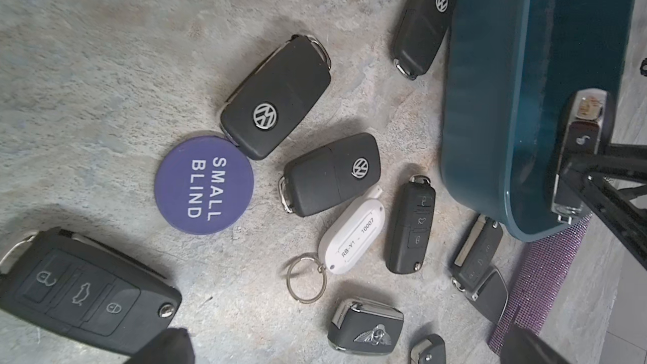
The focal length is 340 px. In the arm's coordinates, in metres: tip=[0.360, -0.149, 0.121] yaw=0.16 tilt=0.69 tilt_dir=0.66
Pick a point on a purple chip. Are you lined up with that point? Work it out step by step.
Purple chip: pixel (203, 182)
Where the gripper would land, going straight down: (232, 223)
Gap right in the image ≈ -0.013 m
Gap up in the image ≈ 0.023 m
Image right, in the arm's axes = (cos(yaw), sin(yaw)) = (cos(0.16), sin(0.16)) = (0.987, 0.159)
Image up, in the arm's axes = (-sin(yaw), cos(yaw)) = (-0.159, 0.987)
Move = gap right · image right + gap up · image up = -0.013 · (0.987, 0.159) + 0.023 · (-0.159, 0.987) = (-0.016, 0.021) m
Goal = tip + move = (0.360, -0.149) + (-0.016, 0.021) = (0.344, -0.128) m
Distance to move = √((-0.016)² + 0.021²) = 0.026 m
Lined up (within 0.02 m)? 0.026 ≥ 0.02, so no
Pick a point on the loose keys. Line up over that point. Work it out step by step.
Loose keys: pixel (274, 99)
Where the gripper would land, going straight down: (232, 223)
Gap right in the image ≈ 0.019 m
Gap up in the image ≈ 0.061 m
Image right, in the arm's axes = (cos(yaw), sin(yaw)) = (cos(0.16), sin(0.16)) = (0.987, 0.159)
Image up, in the arm's axes = (-sin(yaw), cos(yaw)) = (-0.159, 0.987)
Move = gap right · image right + gap up · image up = 0.019 · (0.987, 0.159) + 0.061 · (-0.159, 0.987) = (0.009, 0.063) m
Goal = tip + move = (0.360, -0.149) + (0.009, 0.063) = (0.369, -0.086) m
Distance to move = √(0.009² + 0.063²) = 0.064 m
Lined up before the move (within 0.02 m)? 0.064 ≥ 0.02, so no
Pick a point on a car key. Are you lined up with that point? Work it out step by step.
Car key: pixel (580, 146)
Where the gripper would land, going straight down: (232, 223)
Gap right in the image ≈ 0.219 m
Gap up in the image ≈ 0.028 m
Image right, in the arm's axes = (cos(yaw), sin(yaw)) = (cos(0.16), sin(0.16)) = (0.987, 0.159)
Image up, in the arm's axes = (-sin(yaw), cos(yaw)) = (-0.159, 0.987)
Move = gap right · image right + gap up · image up = 0.219 · (0.987, 0.159) + 0.028 · (-0.159, 0.987) = (0.212, 0.062) m
Goal = tip + move = (0.360, -0.149) + (0.212, 0.062) = (0.572, -0.087) m
Distance to move = √(0.212² + 0.062²) = 0.221 m
Lined up (within 0.02 m)? 0.221 ≥ 0.02, so no
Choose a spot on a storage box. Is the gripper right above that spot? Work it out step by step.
Storage box: pixel (484, 51)
Where the gripper would land, going straight down: (232, 223)
Gap right in the image ≈ 0.157 m
Gap up in the image ≈ 0.088 m
Image right, in the arm's axes = (cos(yaw), sin(yaw)) = (cos(0.16), sin(0.16)) = (0.987, 0.159)
Image up, in the arm's axes = (-sin(yaw), cos(yaw)) = (-0.159, 0.987)
Move = gap right · image right + gap up · image up = 0.157 · (0.987, 0.159) + 0.088 · (-0.159, 0.987) = (0.141, 0.112) m
Goal = tip + move = (0.360, -0.149) + (0.141, 0.112) = (0.501, -0.037) m
Distance to move = √(0.141² + 0.112²) = 0.180 m
Lined up (within 0.02 m)? 0.180 ≥ 0.02, so no
